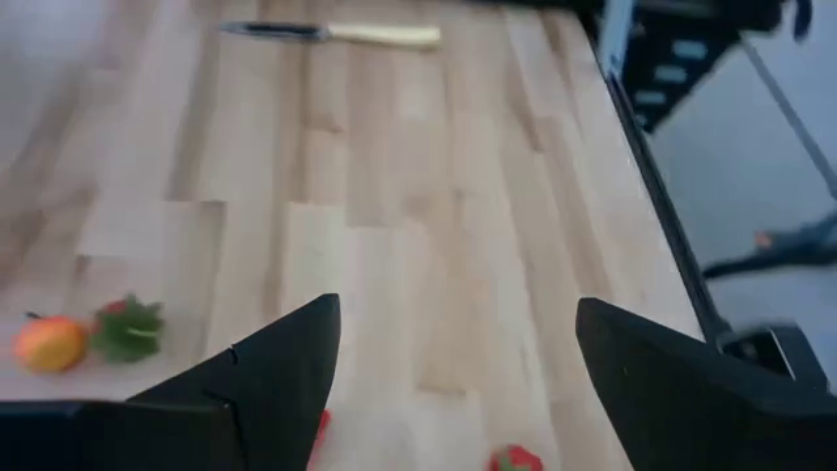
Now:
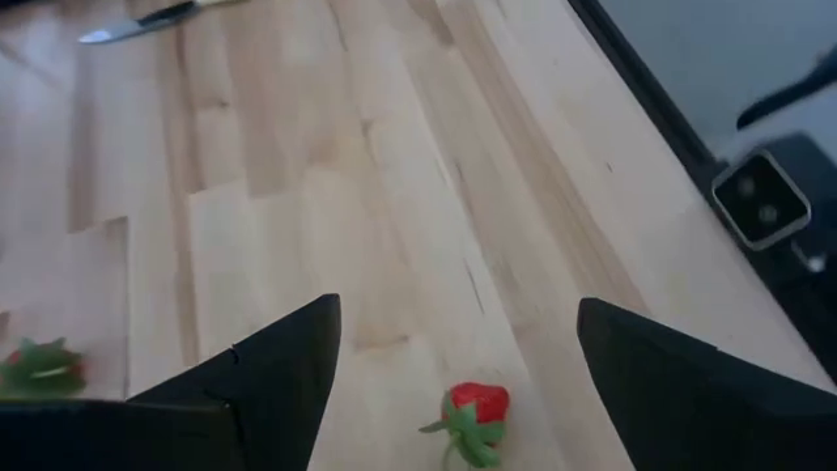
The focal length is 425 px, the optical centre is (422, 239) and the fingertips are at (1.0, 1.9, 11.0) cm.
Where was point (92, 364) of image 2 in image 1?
[168, 335]
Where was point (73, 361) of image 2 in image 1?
[158, 328]
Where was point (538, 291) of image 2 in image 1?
[574, 380]
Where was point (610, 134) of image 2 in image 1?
[646, 268]
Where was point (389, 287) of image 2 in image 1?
[454, 342]
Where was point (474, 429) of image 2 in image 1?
out of view
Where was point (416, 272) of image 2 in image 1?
[479, 336]
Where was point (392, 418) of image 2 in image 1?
[442, 462]
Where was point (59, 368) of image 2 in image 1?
[149, 331]
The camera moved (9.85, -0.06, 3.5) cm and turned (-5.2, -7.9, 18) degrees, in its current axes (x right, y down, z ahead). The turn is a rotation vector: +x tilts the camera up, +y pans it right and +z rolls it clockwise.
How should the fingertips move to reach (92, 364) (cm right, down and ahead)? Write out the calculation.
Same point in image 1: (168, 335)
Lens distortion: small
With the camera's turn undone = (168, 335) rotated by (5.2, 7.9, -18) degrees = (277, 350)
Parallax in x = 277 - 92 = 185 px
Pixels from centre = 277 - 422 = -145 px
Depth = (focal length · move right - pixels from centre · move ahead) / parallax = (425 · 9.85 - (-145) · 3.5) / 185 = (4186.25 - (-507.5)) / 185 = 4693.75 / 185 = 25.4 cm
Right of the camera ≈ -20.0 cm
Down from the camera ≈ 7.6 cm
Offset = (right, down, depth) - fingertips = (-20.0, 7.6, 25.4) - (1.0, 1.9, 11.0) = (-21.0, 5.7, 14.4) cm
Between the fingers? no
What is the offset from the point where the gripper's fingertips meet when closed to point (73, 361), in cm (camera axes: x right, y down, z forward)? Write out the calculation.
Same point in image 1: (158, 328)
Lens distortion: small
With the camera's turn undone = (158, 328) rotated by (5.2, 7.9, -18) degrees = (267, 346)
Parallax in x = 267 - 73 = 194 px
Pixels from centre = 267 - 422 = -155 px
Depth = (focal length · move right - pixels from centre · move ahead) / parallax = (425 · 9.85 - (-155) · 3.5) / 194 = (4186.25 - (-542.5)) / 194 = 4728.75 / 194 = 24.4 cm
Right of the camera ≈ -20.3 cm
Down from the camera ≈ 7.1 cm
Offset = (right, down, depth) - fingertips = (-20.3, 7.1, 24.4) - (1.0, 1.9, 11.0) = (-21.3, 5.2, 13.4) cm
Between the fingers? no
